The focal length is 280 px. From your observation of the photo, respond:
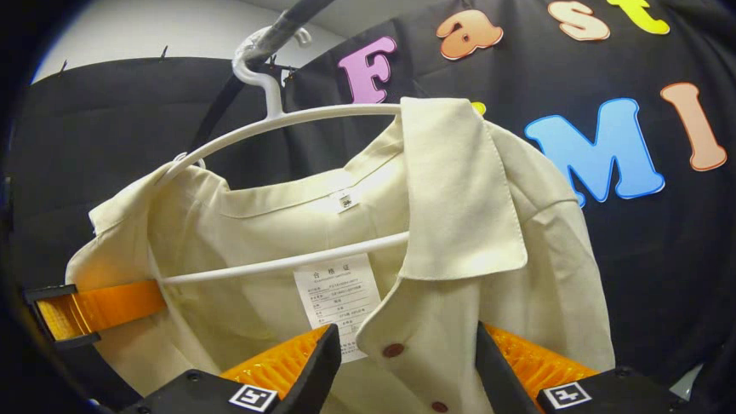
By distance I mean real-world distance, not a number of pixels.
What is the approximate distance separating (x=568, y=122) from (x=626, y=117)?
0.185 metres

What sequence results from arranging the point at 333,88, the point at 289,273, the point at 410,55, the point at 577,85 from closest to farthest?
the point at 289,273, the point at 577,85, the point at 410,55, the point at 333,88

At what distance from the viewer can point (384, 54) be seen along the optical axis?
0.902 meters

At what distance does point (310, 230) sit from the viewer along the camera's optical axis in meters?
0.171

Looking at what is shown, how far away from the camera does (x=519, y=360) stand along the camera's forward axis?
9.2 centimetres

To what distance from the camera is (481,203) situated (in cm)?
13.6

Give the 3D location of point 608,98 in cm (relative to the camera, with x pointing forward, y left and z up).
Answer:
(46.3, -63.2, 34.8)

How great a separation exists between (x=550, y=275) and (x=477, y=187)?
0.079m

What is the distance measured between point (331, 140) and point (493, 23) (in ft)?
2.575

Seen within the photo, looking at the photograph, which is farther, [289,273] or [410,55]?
[410,55]

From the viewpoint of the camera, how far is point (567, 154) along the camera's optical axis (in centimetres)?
56.0

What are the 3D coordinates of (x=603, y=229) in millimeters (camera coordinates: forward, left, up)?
(509, -602, -64)

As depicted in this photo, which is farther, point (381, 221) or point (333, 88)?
point (333, 88)

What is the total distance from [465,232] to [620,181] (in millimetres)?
686

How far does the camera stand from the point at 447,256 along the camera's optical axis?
130 millimetres

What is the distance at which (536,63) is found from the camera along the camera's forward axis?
0.581 metres

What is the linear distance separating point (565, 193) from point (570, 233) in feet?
0.100

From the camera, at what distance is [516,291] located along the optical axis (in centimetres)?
14.2

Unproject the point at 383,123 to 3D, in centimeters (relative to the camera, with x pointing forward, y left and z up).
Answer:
(91.8, -4.7, 33.4)

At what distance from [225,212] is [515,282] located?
0.619 ft

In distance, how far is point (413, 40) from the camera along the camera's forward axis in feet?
2.715

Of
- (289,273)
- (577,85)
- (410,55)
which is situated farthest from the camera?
(410,55)

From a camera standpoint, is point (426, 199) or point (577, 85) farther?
point (577, 85)
